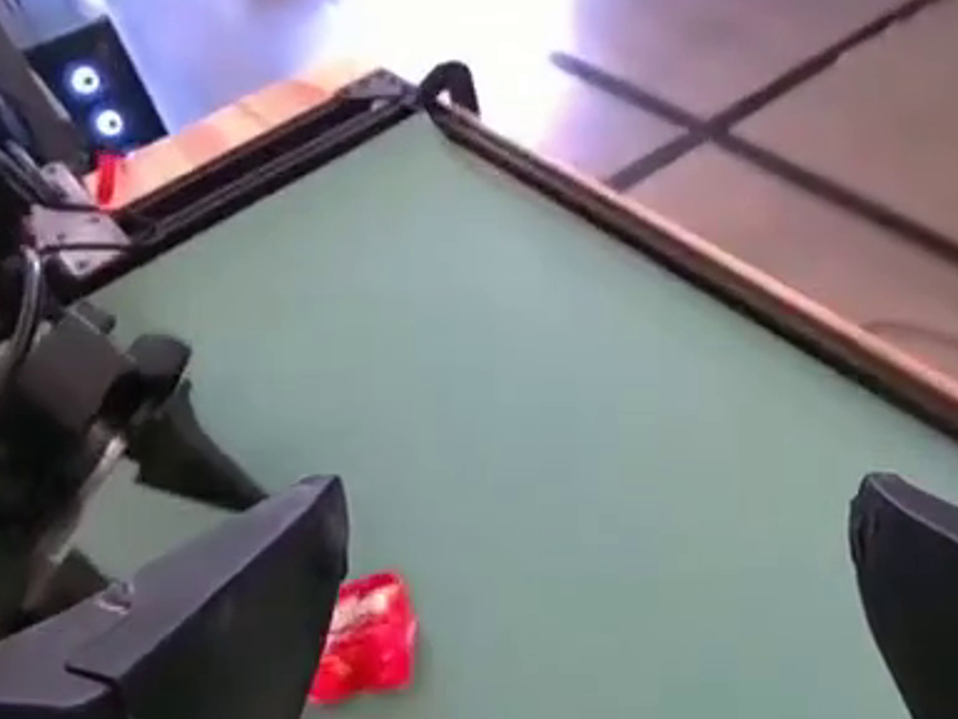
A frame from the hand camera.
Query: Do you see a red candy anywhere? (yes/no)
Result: Yes.
